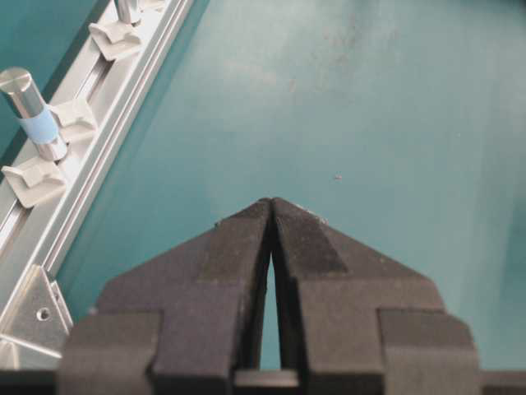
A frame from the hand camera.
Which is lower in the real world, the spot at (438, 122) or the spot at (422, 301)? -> It's the spot at (438, 122).
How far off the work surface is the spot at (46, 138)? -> Its height is 49 millimetres.
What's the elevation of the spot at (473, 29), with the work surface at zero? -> It's 0 millimetres up.
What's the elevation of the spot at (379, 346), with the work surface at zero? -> It's 176 millimetres up.
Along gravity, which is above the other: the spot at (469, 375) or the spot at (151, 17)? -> It's the spot at (469, 375).
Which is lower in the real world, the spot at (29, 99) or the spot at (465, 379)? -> The spot at (29, 99) is lower.
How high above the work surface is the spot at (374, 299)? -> Its height is 172 millimetres.
